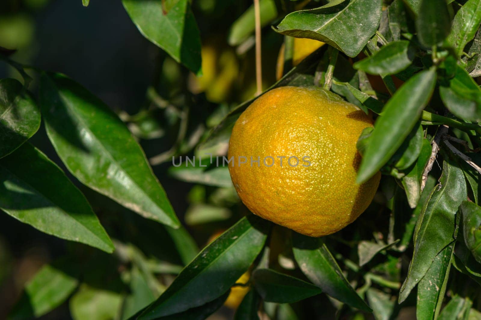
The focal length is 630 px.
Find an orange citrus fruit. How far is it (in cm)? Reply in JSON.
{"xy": [301, 160], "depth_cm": 24.1}
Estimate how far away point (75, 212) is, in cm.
28.6
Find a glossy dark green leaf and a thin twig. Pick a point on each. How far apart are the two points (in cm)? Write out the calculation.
Glossy dark green leaf: pixel (101, 149), depth ≈ 30.2 cm
Thin twig: pixel (433, 154), depth ≈ 24.7 cm
Gap across the image ≈ 14.3 cm
Depth gap = 30.2 − 24.7 = 5.5 cm
Total distance = √(gap across the image² + depth gap²) = √(14.3² + 5.5²) = 15.3 cm
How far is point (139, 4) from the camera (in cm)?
30.4
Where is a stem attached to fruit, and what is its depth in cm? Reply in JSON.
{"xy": [331, 68], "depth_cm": 26.9}
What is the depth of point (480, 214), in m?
0.234
